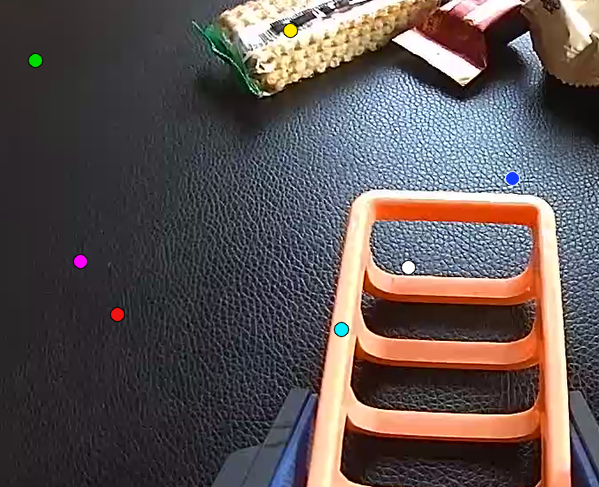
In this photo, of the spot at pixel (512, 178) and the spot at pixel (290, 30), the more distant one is the spot at pixel (290, 30).
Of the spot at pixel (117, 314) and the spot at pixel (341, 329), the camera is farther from the spot at pixel (117, 314).
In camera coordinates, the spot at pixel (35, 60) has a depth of 29 cm.
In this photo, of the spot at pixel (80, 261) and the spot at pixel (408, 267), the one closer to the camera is the spot at pixel (408, 267).
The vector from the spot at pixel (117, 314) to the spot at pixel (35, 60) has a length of 21 cm.
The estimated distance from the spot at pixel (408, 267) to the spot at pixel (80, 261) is 11 cm.
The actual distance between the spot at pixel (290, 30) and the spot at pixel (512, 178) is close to 10 cm.
